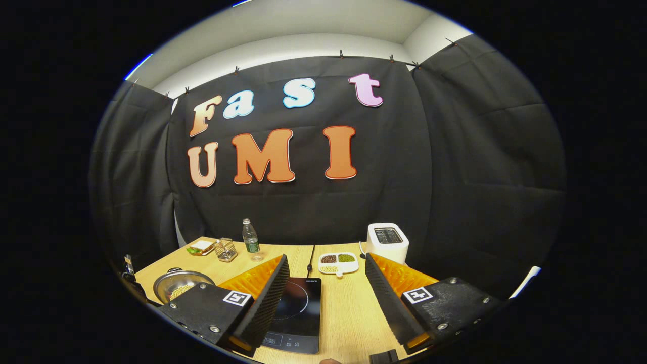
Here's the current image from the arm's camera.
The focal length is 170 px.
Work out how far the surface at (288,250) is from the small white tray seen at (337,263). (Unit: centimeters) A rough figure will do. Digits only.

28

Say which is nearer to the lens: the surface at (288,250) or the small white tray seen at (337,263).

small white tray seen at (337,263)

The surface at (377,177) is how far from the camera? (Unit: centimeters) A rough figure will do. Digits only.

81

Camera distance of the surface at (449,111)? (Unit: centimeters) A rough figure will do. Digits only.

59

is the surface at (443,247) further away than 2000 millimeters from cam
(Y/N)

N

